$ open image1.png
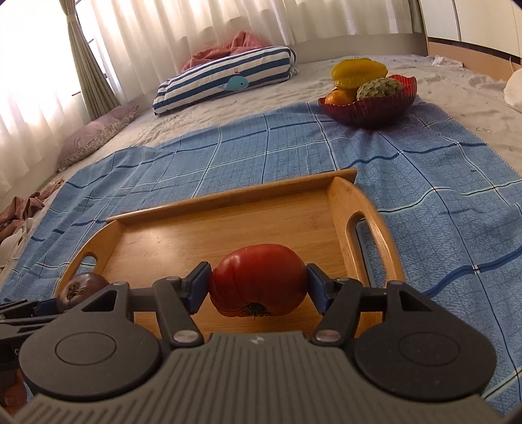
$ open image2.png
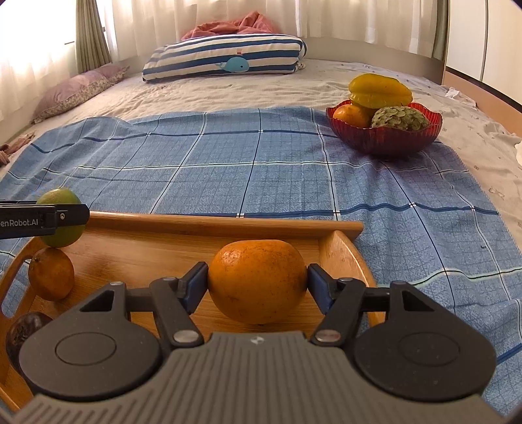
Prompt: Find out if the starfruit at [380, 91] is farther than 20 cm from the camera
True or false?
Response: true

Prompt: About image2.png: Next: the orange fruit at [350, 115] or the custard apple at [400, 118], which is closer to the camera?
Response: The custard apple sits closer.

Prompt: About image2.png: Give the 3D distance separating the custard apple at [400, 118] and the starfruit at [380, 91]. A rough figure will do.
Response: ~7 cm

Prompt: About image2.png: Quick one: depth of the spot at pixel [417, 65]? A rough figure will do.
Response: That's 110 cm.

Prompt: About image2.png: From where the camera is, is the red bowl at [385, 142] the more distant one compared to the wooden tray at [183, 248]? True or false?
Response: true

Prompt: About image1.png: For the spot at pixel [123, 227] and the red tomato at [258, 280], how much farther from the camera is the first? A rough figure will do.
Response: My estimate is 22 cm.

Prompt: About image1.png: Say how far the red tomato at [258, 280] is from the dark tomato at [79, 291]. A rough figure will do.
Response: 16 cm

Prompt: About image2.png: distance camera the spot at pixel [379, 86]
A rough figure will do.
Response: Approximately 34 cm.

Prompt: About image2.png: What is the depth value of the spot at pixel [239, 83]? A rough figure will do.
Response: Close to 71 cm.

